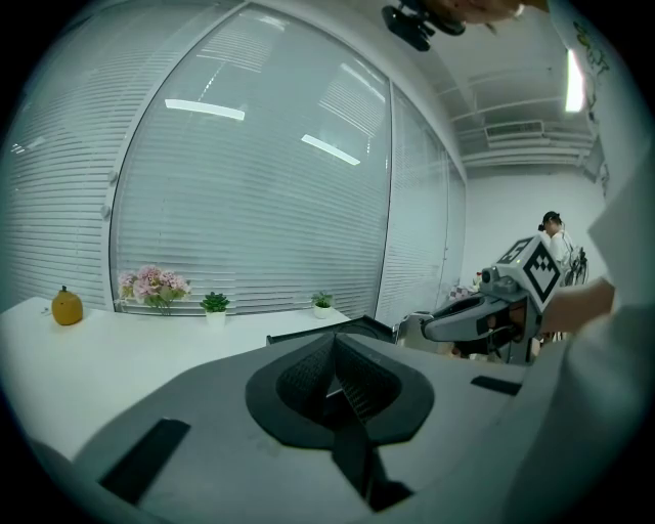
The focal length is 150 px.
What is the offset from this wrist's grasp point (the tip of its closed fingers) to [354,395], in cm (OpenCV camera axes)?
(0.8, 3.0, -3.3)

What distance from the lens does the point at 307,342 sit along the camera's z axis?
0.309ft

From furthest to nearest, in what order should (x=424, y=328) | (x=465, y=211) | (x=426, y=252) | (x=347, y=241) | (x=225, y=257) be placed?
(x=465, y=211) → (x=426, y=252) → (x=347, y=241) → (x=225, y=257) → (x=424, y=328)

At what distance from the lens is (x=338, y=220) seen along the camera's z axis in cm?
59.9

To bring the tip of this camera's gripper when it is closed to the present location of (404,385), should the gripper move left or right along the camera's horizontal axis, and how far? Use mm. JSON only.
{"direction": "right", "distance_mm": 21}

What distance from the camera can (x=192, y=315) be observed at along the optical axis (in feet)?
1.127

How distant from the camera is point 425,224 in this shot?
1001mm

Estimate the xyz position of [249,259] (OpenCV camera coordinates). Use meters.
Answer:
(-0.241, -0.004, 0.439)

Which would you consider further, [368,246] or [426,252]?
[426,252]

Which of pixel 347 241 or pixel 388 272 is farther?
pixel 388 272

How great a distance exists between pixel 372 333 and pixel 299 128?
0.686 metres

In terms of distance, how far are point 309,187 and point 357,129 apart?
427 mm

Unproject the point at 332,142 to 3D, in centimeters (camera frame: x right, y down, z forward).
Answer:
(1.4, -48.0, 53.8)

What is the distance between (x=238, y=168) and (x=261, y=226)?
7.58 inches

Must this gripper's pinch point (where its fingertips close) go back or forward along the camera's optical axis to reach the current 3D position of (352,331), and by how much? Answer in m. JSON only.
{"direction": "forward", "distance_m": 0.196}

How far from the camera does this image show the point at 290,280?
1.711 feet

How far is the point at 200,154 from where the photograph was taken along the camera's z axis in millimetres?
311

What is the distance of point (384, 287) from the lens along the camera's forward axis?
803 mm

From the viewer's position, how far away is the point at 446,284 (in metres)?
1.454

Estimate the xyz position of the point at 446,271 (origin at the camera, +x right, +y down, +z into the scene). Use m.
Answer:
(1.245, 0.116, 1.398)

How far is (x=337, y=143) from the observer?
1.807 ft

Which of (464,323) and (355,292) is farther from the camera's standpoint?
(355,292)

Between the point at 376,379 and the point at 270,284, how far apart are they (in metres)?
0.472

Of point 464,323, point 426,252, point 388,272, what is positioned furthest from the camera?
point 426,252

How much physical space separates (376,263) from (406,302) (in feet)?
1.520

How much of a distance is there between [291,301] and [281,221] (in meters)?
0.278

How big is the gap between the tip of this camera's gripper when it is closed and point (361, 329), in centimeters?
23.8
